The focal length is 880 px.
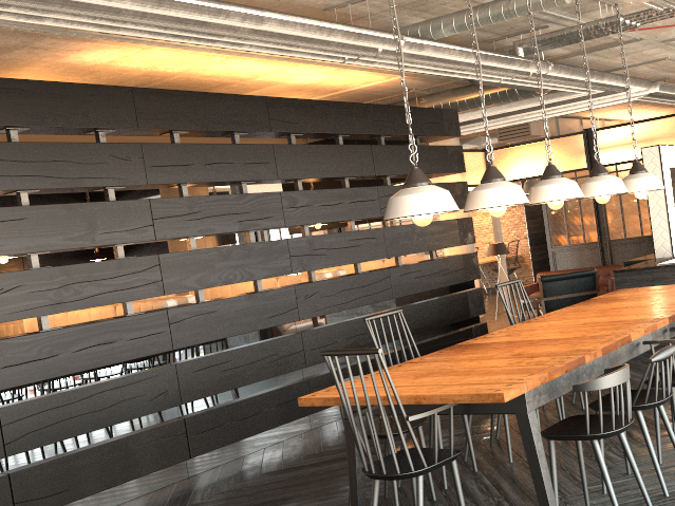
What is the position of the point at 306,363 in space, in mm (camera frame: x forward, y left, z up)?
(7425, 222, -910)

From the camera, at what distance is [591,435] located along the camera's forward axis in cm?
381

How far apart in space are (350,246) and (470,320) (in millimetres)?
2015

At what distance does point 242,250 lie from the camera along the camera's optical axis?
7060 millimetres

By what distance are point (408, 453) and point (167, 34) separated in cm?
274

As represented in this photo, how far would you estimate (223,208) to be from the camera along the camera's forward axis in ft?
22.9

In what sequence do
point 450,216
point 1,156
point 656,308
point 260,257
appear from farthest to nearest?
point 450,216 > point 260,257 > point 1,156 > point 656,308

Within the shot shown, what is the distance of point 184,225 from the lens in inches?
264

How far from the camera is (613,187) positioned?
215 inches

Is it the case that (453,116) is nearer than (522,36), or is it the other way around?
(522,36)

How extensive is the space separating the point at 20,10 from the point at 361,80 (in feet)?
16.5

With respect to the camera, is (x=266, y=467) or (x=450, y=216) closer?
(x=266, y=467)

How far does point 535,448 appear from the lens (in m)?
3.70

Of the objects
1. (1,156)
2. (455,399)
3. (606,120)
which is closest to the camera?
(455,399)

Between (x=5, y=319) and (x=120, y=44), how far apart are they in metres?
2.19

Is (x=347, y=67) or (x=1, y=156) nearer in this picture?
(x=1, y=156)

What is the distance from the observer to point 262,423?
7023mm

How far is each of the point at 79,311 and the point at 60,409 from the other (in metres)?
1.82

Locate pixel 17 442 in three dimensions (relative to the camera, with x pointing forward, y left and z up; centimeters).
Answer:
(568, 181, -111)

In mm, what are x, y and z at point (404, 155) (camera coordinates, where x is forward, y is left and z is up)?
(8643, -654, 945)

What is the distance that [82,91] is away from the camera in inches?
246

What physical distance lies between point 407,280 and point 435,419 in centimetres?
470

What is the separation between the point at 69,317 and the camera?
7.69m
